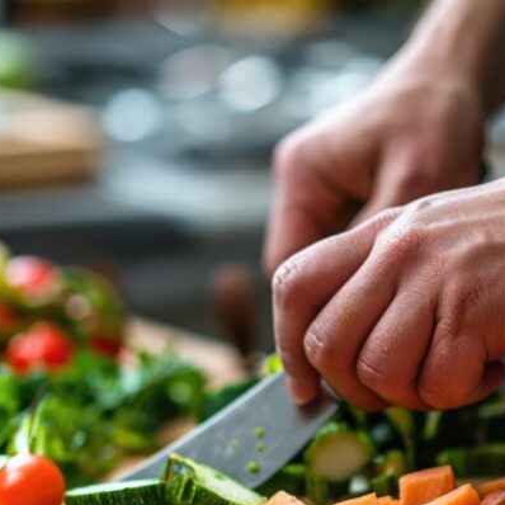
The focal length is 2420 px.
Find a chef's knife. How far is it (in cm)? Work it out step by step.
Location: (249, 434)
Edges: (126, 478), (334, 402)
Span in pixels = √((334 − 126)² + (478 − 402)²) = 221 px
True span ≈ 10.9 cm
Distance = focal length × true span / span in pixels = 2420 × 10.9 / 221 = 119.4 cm
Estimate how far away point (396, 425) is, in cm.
123.3
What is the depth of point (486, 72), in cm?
139.2
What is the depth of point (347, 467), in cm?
119.6
